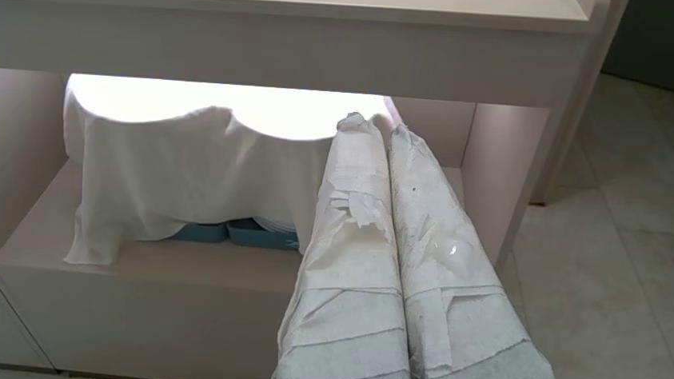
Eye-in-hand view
[request] Looking at this photo, would you say the spot at 45,65 is nearer to the camera than the spot at 11,270? Return a boolean.
[reply] true
[request] Estimate the camera's range to the spot at 612,313. Answer in a sentence.
[reply] The camera depth at the spot at 612,313 is 1.307 metres.
[request] Give me the depth of the spot at 255,211. Answer in a sentence.
[reply] The picture puts the spot at 255,211 at a depth of 0.854 metres.
[request] If you measured straight from the spot at 45,65 to the spot at 614,357 with a ruler, what would you get? Answer in a sentence.
[reply] The real-world distance between the spot at 45,65 and the spot at 614,357 is approximately 1.295 metres.
